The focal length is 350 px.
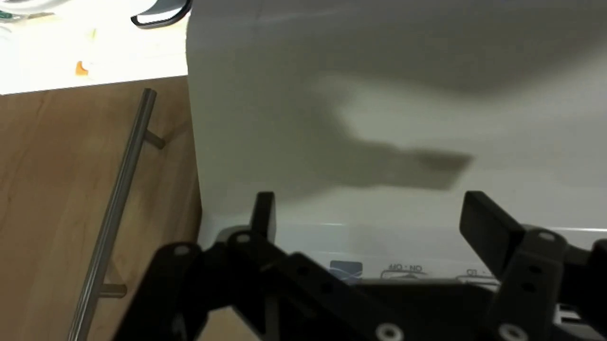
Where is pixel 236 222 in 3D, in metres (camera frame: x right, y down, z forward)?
(-0.058, 0.042, 0.288)

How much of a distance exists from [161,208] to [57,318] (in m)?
0.121

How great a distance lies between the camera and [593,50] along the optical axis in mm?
137

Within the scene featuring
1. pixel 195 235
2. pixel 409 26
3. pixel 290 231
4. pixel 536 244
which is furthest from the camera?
pixel 195 235

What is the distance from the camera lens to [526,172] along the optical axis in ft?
0.641

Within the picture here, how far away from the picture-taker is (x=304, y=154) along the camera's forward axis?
217 mm

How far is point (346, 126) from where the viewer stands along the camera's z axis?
19.3 cm

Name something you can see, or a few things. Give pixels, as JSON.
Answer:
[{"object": "ON-OFF switch", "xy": [404, 273]}]

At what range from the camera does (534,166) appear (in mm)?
191

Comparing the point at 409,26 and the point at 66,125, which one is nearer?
the point at 409,26

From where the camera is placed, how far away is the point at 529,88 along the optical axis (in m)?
0.156

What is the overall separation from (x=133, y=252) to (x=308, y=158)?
17.9 centimetres

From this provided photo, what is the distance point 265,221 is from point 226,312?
0.521 ft

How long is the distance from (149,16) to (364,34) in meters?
0.627

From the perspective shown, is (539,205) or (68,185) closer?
(539,205)

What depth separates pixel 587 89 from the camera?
151 millimetres

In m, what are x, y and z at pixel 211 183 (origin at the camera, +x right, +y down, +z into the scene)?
(-0.071, 0.009, 0.260)

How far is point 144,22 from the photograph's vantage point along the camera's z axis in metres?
0.656
